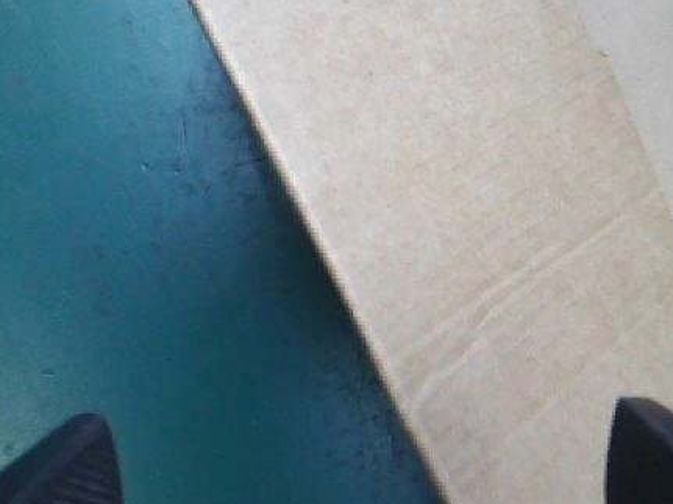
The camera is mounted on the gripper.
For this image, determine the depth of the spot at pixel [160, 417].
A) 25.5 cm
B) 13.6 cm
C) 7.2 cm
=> A
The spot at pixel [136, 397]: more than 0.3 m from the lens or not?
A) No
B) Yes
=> A
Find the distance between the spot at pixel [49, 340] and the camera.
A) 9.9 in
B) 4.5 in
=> A
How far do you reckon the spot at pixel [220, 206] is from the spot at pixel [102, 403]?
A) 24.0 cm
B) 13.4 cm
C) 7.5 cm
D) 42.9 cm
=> C
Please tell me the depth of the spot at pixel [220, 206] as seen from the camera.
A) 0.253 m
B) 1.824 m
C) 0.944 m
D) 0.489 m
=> A
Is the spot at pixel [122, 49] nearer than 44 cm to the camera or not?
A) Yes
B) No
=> A
